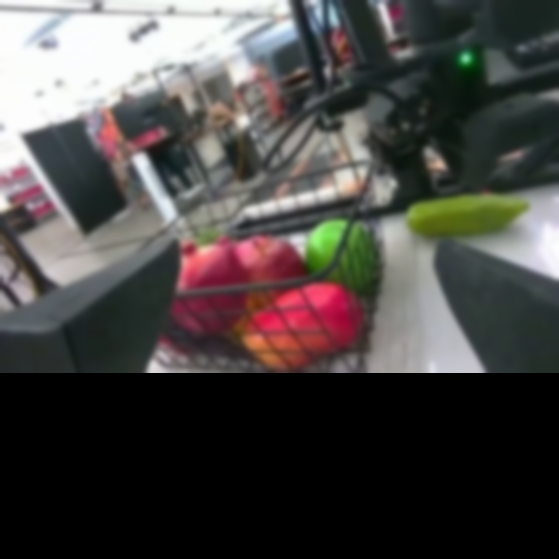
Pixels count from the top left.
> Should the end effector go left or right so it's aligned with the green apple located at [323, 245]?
Right
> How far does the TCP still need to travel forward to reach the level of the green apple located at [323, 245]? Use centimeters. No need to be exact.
Roughly 23 centimetres
